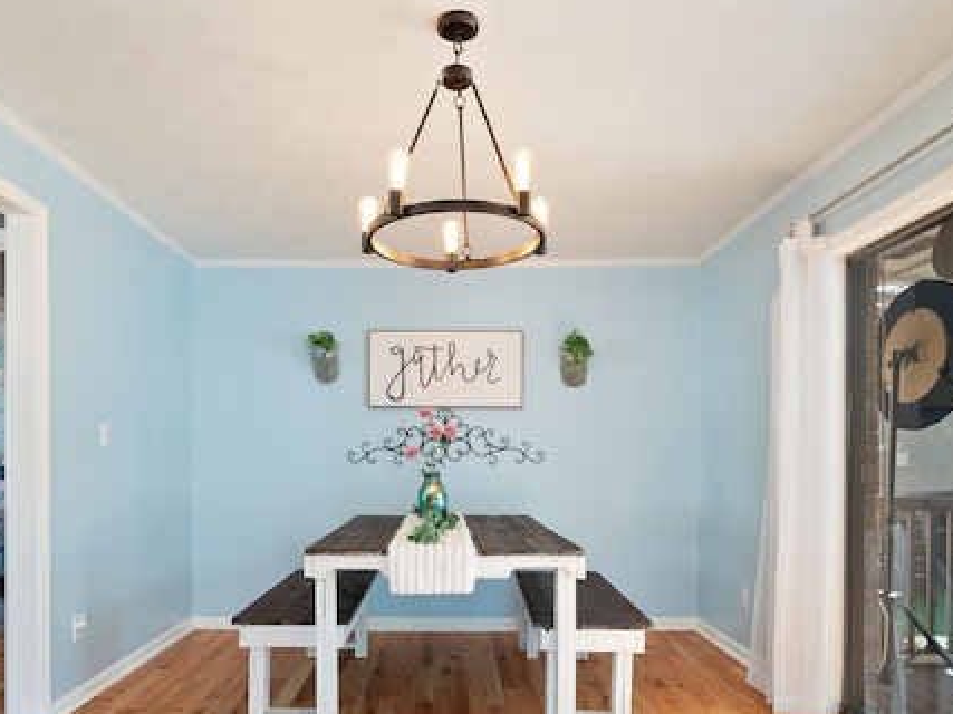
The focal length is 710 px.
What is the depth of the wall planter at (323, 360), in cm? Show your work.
Edge pixels: (319, 330), (332, 383)
Real size ≈ 32.8 cm
Size in pixels = √((332 − 319)² + (383 − 330)²) = 55 px
Distance from the camera = focal length × real size ÷ size in pixels = 710 × 32.8 ÷ 55 = 423.4 cm
